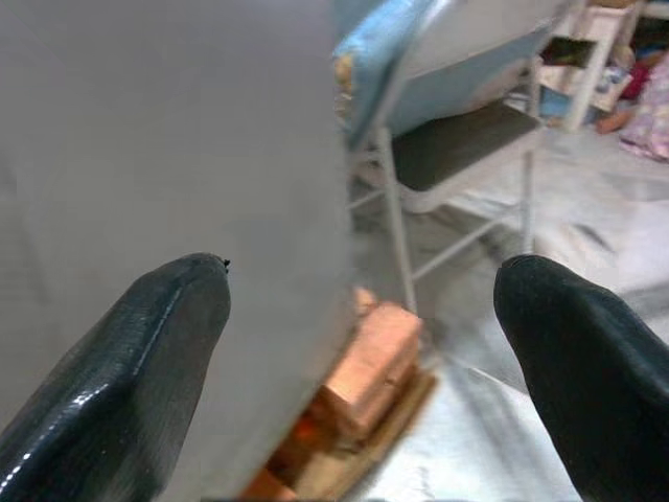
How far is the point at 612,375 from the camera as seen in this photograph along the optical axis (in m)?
0.064

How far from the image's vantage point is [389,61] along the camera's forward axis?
1.778ft

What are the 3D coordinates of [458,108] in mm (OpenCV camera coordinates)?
(233, -279, 830)

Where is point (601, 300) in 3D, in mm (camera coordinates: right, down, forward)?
(45, 9, 72)

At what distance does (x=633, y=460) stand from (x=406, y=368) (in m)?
0.745

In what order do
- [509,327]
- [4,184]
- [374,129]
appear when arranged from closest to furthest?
[509,327], [4,184], [374,129]

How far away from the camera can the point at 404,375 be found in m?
0.781

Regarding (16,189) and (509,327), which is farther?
(16,189)

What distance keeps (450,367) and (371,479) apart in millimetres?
273

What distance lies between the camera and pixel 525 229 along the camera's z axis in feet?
3.320

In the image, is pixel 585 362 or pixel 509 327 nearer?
pixel 585 362

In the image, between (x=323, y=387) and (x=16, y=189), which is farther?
(x=323, y=387)

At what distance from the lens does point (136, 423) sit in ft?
0.199

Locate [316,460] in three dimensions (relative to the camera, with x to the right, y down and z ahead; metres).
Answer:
(-0.042, 0.386, 0.779)

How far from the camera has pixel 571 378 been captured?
73 mm

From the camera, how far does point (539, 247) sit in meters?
1.103

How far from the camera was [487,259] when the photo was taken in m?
1.088

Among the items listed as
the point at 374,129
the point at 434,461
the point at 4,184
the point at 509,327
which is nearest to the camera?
the point at 509,327

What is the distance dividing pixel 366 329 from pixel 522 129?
494mm

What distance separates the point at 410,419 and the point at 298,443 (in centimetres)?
21.8

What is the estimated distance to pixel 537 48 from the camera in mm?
814

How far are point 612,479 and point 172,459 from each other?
0.072 metres

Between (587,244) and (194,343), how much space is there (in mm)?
1223
